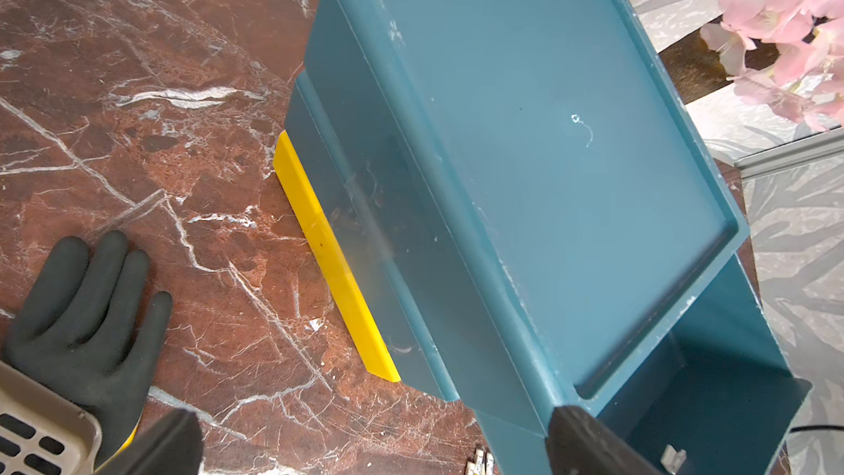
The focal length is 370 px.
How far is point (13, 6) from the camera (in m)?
0.303
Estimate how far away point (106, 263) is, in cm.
27.0
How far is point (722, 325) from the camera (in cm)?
24.7
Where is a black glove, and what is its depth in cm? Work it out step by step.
Pixel: (70, 342)
Edges: (24, 303), (154, 373)
Apparent size = √((154 − 24)² + (373 − 303)²) = 148 px
True size ≈ 9.7 cm
Distance from the camera = focal length × true size ÷ apparent size = 370 × 9.7 ÷ 148 = 24.2 cm
